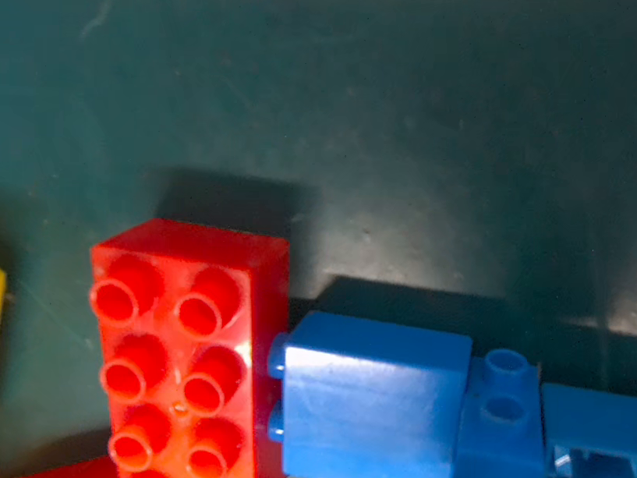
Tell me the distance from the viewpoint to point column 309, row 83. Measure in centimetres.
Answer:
11.3
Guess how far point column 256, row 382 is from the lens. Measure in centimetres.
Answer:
11.5
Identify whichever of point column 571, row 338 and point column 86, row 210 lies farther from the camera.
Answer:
point column 86, row 210
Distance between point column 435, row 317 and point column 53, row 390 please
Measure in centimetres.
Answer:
10.3
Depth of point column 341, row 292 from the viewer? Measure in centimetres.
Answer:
12.4
